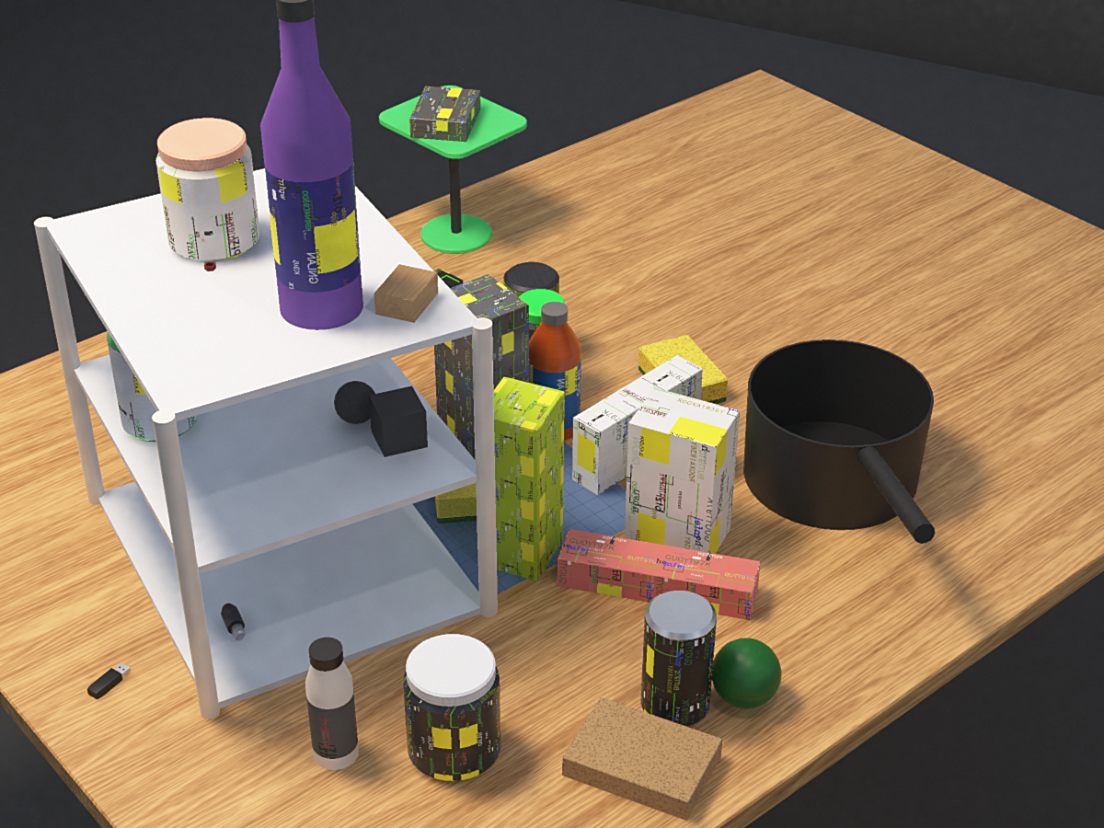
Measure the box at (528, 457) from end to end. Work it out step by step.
Physical size: about 21.0 cm
Edge pixels: (527, 578), (529, 383)
Apparent size = sqrt((529 - 527)^2 + (578 - 383)^2) = 195 px
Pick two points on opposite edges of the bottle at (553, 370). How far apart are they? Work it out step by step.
Physical size: about 5.7 cm
Edge pixels: (529, 370), (580, 370)
Apparent size = 580 - 529 = 51 px
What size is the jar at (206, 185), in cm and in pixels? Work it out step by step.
Physical size: about 13.4 cm
Edge pixels: (198, 118), (216, 261)
Apparent size = sqrt((216 - 198)^2 + (261 - 118)^2) = 144 px
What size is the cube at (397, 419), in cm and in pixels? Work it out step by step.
Physical size: about 6.2 cm
Edge pixels: (391, 390), (405, 452)
Apparent size = sqrt((405 - 391)^2 + (452 - 390)^2) = 64 px
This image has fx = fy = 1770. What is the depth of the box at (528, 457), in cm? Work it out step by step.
Distance from the camera = focal length * physical size / apparent size = 1770 * 21.0 / 195 = 190.6 cm
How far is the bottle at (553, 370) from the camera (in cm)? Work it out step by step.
Distance from the camera = focal length * physical size / apparent size = 1770 * 5.7 / 51 = 197.8 cm
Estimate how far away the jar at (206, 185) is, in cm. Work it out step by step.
Distance from the camera = focal length * physical size / apparent size = 1770 * 13.4 / 144 = 164.7 cm
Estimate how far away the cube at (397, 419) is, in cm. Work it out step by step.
Distance from the camera = focal length * physical size / apparent size = 1770 * 6.2 / 64 = 171.5 cm
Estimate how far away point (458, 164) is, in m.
2.331
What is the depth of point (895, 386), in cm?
198.9
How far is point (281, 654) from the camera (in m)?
1.739
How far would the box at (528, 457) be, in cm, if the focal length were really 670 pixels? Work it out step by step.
Distance from the camera = focal length * physical size / apparent size = 670 * 21.0 / 195 = 72.2 cm
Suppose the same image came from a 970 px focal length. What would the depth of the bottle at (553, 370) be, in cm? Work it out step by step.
Distance from the camera = focal length * physical size / apparent size = 970 * 5.7 / 51 = 108.4 cm
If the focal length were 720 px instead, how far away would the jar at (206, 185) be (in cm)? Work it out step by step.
Distance from the camera = focal length * physical size / apparent size = 720 * 13.4 / 144 = 67.0 cm
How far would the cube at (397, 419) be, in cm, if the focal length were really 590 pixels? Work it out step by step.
Distance from the camera = focal length * physical size / apparent size = 590 * 6.2 / 64 = 57.2 cm
